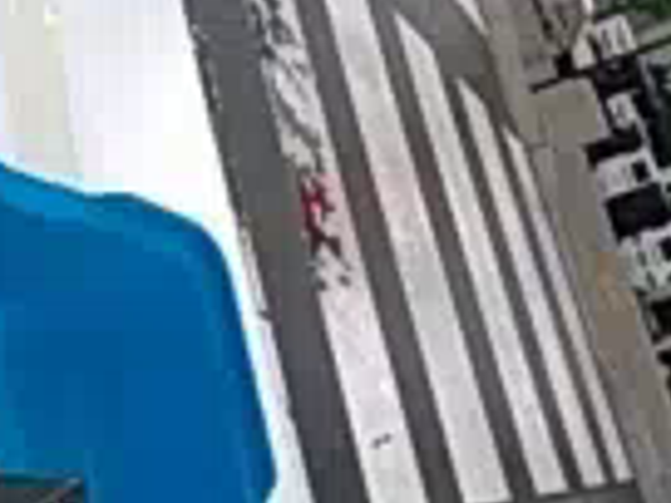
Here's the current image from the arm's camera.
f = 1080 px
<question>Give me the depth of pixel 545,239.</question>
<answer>Roughly 257.9 inches.</answer>
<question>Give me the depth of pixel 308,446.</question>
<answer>Roughly 99.5 inches.</answer>
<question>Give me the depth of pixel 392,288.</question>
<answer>Roughly 136.8 inches.</answer>
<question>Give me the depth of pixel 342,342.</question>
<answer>Roughly 115.1 inches.</answer>
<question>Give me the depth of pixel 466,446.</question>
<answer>Roughly 141.7 inches.</answer>
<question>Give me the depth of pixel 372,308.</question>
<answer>Roughly 126.6 inches.</answer>
